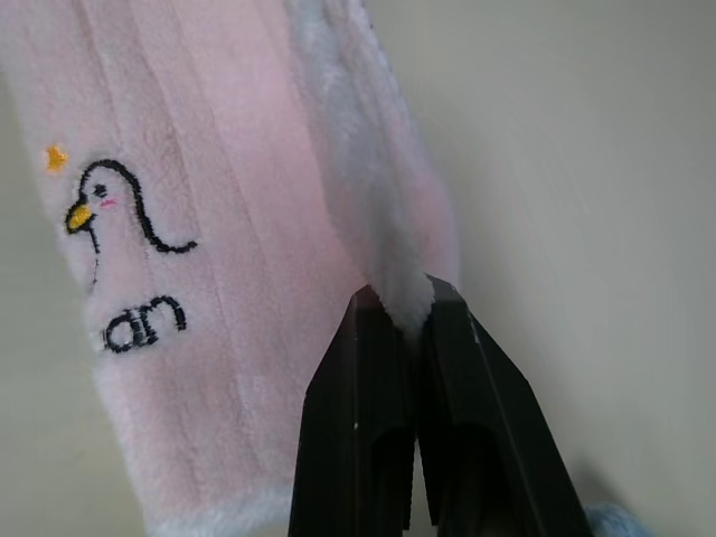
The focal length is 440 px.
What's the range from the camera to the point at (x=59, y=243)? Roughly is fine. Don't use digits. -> twelve centimetres
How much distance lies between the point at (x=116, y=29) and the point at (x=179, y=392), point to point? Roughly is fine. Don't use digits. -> eleven centimetres
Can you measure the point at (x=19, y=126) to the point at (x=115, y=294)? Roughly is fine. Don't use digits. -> six centimetres
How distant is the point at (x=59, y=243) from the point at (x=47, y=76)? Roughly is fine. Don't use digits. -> five centimetres
